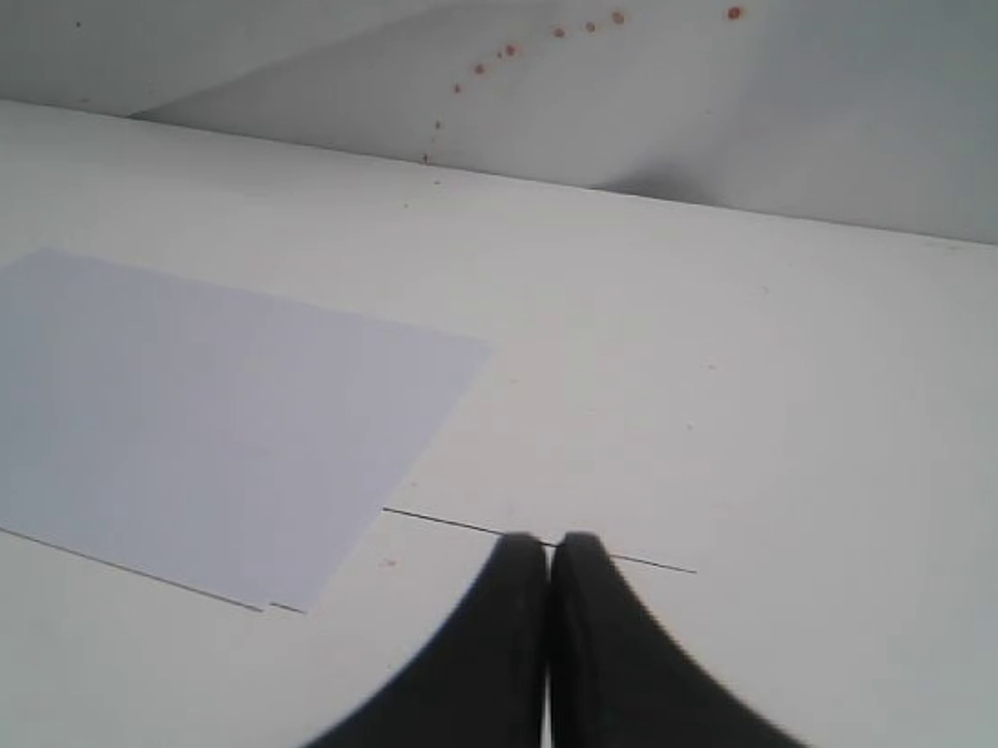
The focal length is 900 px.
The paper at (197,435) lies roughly three hundred forty-seven millimetres from the fingertips.
